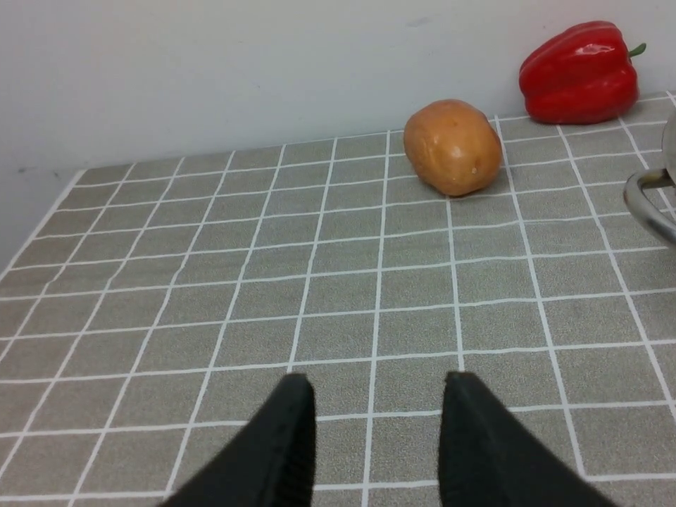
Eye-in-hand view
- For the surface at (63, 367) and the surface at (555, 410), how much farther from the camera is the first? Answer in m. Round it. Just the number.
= 0.09
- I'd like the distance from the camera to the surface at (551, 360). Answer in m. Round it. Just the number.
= 0.32
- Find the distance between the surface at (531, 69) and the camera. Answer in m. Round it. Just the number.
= 0.52
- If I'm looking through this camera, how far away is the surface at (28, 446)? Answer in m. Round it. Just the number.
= 0.34
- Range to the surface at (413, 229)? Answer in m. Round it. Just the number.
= 0.44
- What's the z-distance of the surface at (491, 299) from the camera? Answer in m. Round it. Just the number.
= 0.37
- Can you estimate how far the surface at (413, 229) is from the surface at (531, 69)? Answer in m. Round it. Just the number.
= 0.19
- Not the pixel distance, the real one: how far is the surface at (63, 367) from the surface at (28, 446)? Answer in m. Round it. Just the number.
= 0.06
